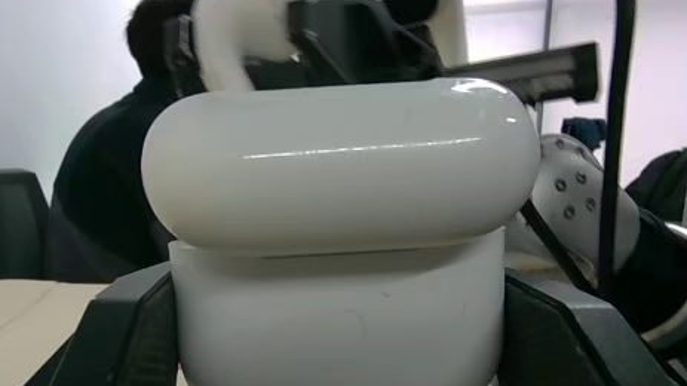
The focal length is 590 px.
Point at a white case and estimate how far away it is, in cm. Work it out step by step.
Pixel: (336, 269)
Edges: (171, 264), (503, 245)
Span in the image = sqrt((503 - 171)**2 + (264 - 245)**2) = 333 px
True span ~ 4.9 cm
Distance = focal length * true span / span in the image = 590 * 4.9 / 333 = 8.7 cm
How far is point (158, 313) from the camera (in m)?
0.082
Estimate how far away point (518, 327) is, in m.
0.085
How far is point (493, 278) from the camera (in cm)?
8.5
